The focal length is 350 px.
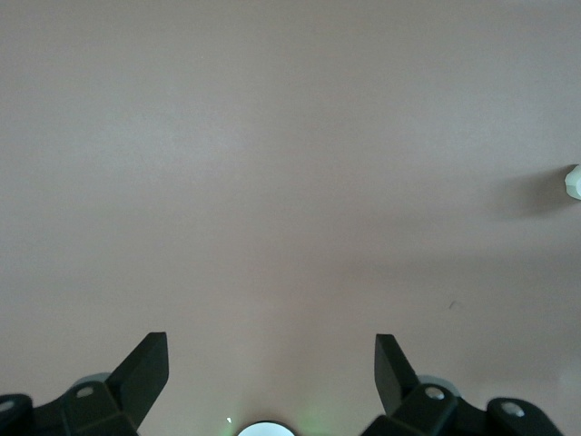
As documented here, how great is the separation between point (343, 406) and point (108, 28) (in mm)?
857

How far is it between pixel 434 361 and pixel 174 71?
0.761 metres

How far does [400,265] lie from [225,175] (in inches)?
15.02

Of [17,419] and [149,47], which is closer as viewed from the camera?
[17,419]

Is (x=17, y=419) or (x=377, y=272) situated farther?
(x=377, y=272)

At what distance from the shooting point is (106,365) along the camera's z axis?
2.315 ft

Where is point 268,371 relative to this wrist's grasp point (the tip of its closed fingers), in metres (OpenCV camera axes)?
(-0.041, 0.241, 0.550)

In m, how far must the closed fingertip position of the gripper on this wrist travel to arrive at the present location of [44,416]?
0.089

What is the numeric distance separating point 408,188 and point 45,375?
0.814 meters

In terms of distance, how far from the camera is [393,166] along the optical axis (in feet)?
2.187

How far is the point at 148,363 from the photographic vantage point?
0.130m

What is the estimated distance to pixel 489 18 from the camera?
636 mm

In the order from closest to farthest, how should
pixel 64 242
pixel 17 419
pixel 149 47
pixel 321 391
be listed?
pixel 17 419
pixel 149 47
pixel 64 242
pixel 321 391

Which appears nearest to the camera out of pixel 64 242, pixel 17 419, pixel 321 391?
pixel 17 419

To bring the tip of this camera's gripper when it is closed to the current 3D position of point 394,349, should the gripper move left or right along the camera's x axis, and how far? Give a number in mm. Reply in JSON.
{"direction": "right", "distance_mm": 49}

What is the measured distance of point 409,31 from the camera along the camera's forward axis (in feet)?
2.084

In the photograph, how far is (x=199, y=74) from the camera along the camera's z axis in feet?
2.092

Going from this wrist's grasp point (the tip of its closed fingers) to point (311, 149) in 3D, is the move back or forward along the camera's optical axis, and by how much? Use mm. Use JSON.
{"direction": "forward", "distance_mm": 495}

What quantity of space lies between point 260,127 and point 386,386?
1.896 ft

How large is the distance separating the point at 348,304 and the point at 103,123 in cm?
57.8

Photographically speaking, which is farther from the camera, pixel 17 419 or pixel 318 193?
pixel 318 193

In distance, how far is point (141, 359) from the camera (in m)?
0.125

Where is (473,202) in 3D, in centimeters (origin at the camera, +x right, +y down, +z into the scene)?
(35.0, -3.8, 67.9)

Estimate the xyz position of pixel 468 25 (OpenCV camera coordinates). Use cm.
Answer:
(32.1, -35.8, 63.6)

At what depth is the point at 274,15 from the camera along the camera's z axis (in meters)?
0.627

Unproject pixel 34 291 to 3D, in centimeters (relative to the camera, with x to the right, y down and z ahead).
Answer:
(-50.6, 13.5, 68.3)

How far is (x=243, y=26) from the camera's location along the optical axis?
62.8cm
